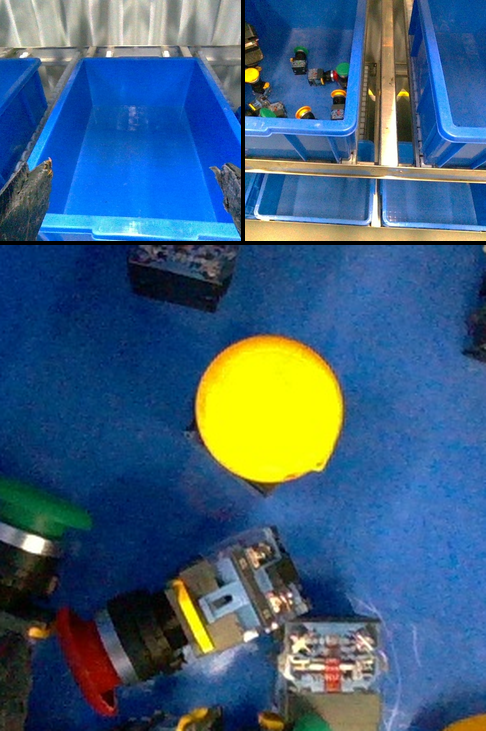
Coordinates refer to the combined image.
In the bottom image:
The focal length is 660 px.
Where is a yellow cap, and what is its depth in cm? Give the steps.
Location: (270, 408)
Endpoints: (269, 334), (269, 486)
Size in the image = 486 − 334 = 152 px
Physical size ≈ 3.6 cm
Depth = focal length × physical size / size in the image = 660 × 3.6 / 152 = 15.6 cm
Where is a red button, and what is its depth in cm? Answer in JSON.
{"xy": [86, 661], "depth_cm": 19.0}
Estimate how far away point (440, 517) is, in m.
0.236
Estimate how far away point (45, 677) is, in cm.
22.1
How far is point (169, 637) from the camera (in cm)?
20.0
